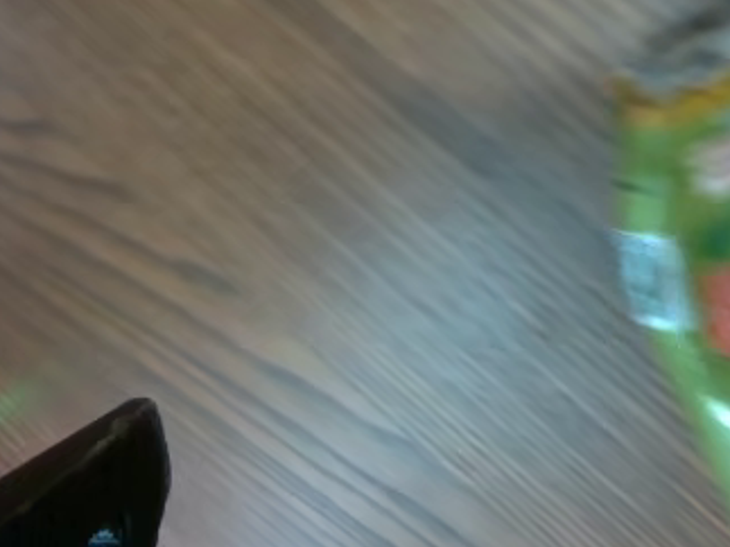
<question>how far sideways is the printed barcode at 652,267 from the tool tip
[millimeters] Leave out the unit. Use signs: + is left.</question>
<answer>-34</answer>
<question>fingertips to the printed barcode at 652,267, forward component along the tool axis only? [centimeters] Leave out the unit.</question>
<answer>3.6</answer>
